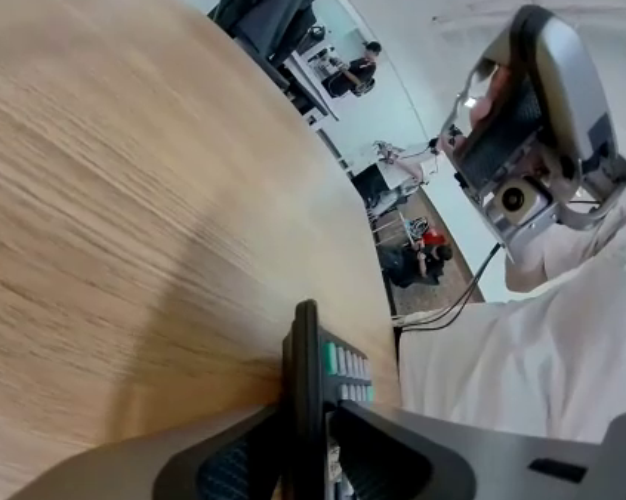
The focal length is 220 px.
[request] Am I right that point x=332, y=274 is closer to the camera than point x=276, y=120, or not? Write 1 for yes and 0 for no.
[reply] 1
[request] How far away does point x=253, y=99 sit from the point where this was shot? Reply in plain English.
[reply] The distance between the camera and point x=253, y=99 comes out to 29.1 cm.
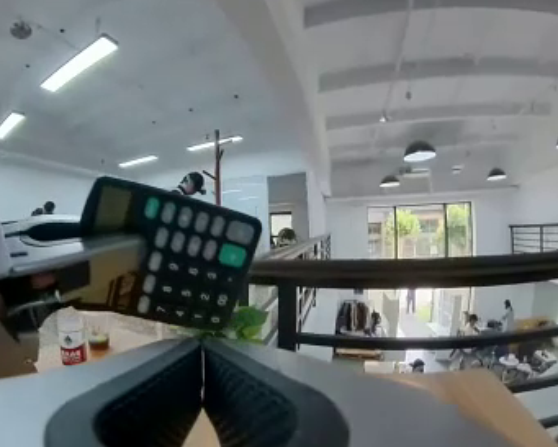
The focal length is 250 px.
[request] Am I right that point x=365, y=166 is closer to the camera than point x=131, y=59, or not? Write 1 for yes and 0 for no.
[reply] 0
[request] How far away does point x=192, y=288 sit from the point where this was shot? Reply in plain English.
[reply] The distance between the camera and point x=192, y=288 comes out to 19.9 cm.
